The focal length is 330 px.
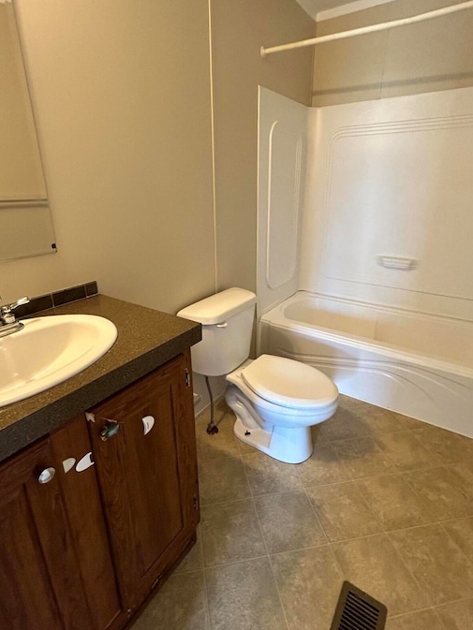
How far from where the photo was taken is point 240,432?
1.85 m

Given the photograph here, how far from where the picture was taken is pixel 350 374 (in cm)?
211

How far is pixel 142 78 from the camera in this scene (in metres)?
1.17

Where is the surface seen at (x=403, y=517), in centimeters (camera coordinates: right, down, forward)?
(69, 83, 145)

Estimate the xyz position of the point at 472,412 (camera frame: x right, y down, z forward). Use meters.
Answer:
(1.23, 0.50, 1.78)

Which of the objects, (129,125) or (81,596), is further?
(129,125)

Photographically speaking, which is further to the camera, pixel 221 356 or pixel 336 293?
pixel 336 293

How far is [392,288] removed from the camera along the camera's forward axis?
7.87 feet

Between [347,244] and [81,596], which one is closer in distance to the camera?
[81,596]

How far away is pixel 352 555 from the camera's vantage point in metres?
1.32

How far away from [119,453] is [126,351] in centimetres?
25

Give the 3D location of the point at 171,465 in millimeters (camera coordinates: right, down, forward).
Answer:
(-197, 453, 1049)

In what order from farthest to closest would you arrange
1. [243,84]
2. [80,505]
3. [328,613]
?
[243,84]
[328,613]
[80,505]

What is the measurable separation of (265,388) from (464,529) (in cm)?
95

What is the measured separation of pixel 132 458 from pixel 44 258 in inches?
26.3

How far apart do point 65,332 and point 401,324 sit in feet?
7.26

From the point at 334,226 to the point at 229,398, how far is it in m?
1.50

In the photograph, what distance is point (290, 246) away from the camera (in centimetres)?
246

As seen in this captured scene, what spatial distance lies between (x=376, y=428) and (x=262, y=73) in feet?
6.78

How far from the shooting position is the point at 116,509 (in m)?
0.88

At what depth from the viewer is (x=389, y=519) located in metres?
1.45

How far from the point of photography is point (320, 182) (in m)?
2.40

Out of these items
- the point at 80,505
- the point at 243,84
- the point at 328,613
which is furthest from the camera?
the point at 243,84
